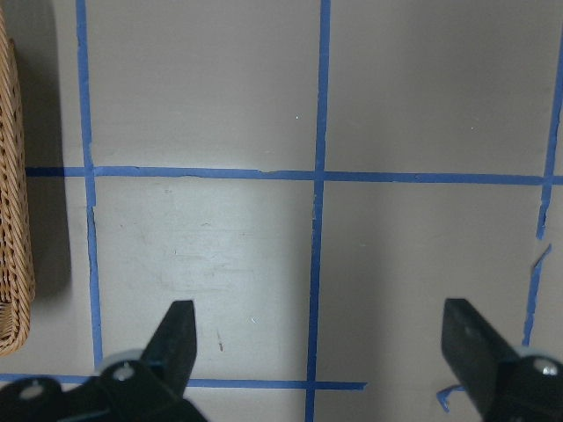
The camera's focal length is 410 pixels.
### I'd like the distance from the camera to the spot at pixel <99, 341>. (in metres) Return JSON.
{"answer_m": 0.452}

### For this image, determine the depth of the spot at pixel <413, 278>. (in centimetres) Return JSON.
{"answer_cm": 44.2}

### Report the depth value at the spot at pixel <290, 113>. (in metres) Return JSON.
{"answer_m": 0.413}

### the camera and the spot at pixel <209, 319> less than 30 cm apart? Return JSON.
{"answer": false}

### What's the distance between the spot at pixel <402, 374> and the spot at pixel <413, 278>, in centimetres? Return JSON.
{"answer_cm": 11.2}

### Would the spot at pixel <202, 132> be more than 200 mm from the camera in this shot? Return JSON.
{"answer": true}

